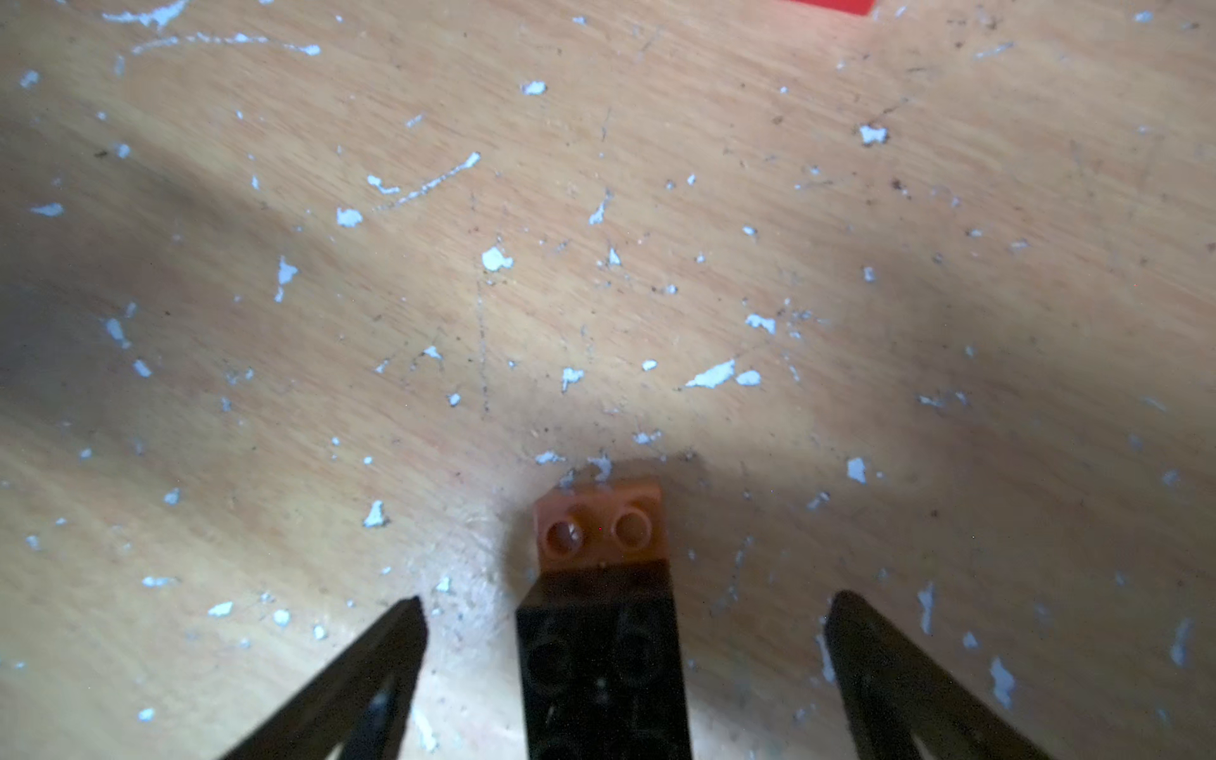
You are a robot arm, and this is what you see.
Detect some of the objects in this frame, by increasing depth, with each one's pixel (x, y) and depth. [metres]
black toy brick: [600, 660], 0.084 m
brown toy brick: [595, 525], 0.106 m

